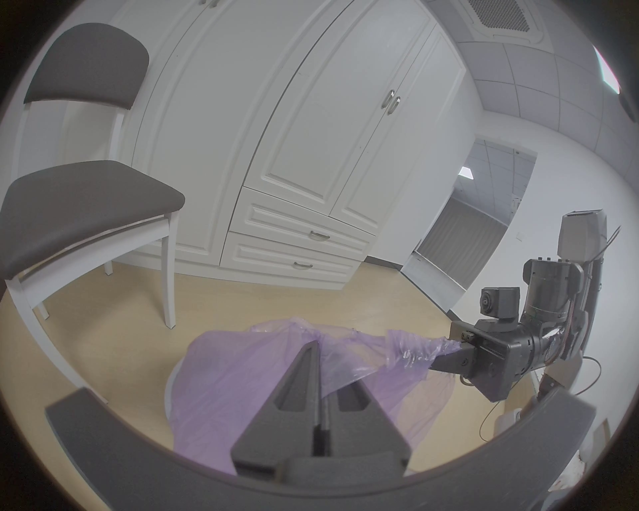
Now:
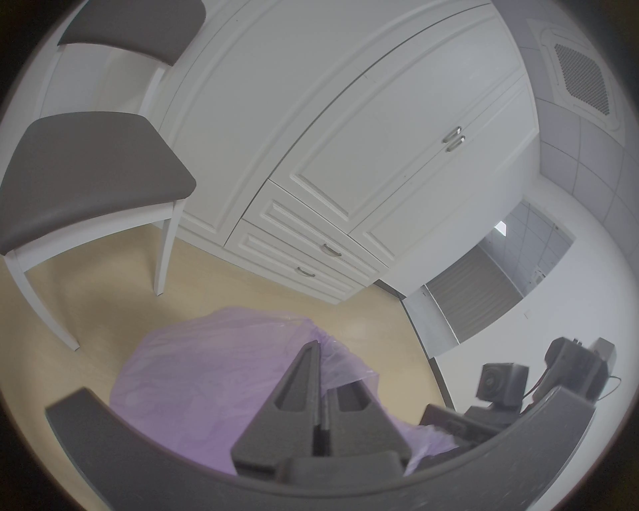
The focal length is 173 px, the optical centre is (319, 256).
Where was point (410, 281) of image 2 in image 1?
[401, 249]
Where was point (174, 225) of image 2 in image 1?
[172, 244]
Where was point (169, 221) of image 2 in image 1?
[167, 238]
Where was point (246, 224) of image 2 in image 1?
[234, 235]
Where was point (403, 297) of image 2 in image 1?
[401, 267]
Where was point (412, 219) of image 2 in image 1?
[380, 183]
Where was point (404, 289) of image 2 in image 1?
[398, 260]
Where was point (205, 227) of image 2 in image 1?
[196, 251]
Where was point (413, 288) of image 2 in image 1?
[406, 257]
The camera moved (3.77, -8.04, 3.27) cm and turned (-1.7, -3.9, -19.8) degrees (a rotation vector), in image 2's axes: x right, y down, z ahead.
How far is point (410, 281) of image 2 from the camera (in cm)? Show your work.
Same point in image 1: (401, 249)
Lens distortion: too large to triangulate
Depth by eye ~ 216.9 cm
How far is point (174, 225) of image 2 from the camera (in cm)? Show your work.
Same point in image 1: (172, 244)
Lens distortion: too large to triangulate
Depth by eye ~ 31.1 cm
